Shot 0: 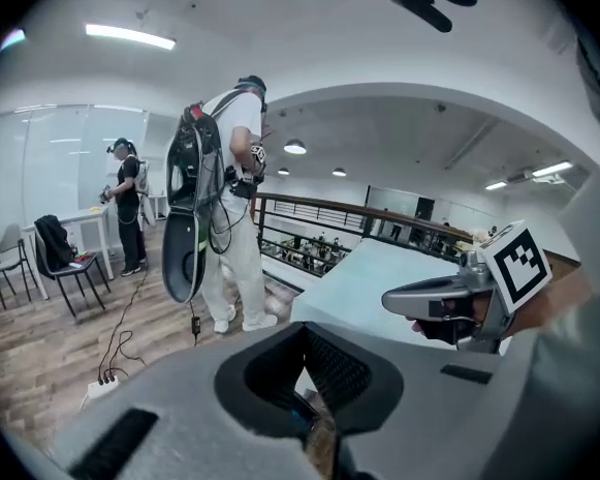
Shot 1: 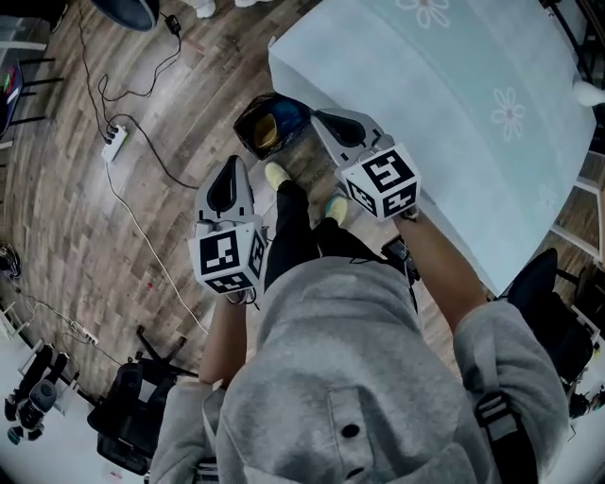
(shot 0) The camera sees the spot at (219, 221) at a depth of 0.74 m.
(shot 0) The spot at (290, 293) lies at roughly 1.59 m from the camera.
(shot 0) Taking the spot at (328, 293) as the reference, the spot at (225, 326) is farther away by 0.62 m.
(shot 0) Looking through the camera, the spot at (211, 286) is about 0.91 m away.
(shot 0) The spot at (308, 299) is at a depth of 0.34 m.
